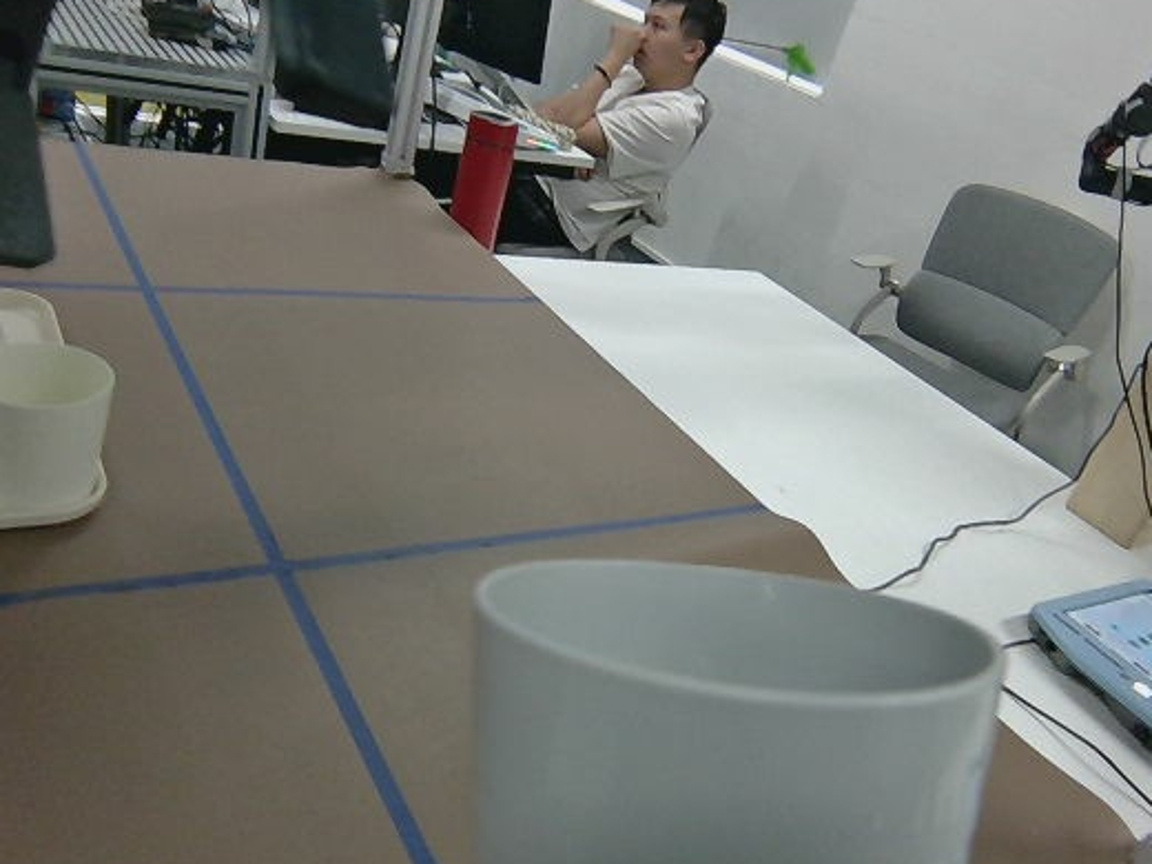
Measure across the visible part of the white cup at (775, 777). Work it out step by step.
True size ≈ 6.1 cm
Edges: (479, 777), (982, 777)
Size in the image = 982 - 479 = 503 px
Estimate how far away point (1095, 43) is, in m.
2.509
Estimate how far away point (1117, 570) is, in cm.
115.7
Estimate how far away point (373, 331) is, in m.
0.936
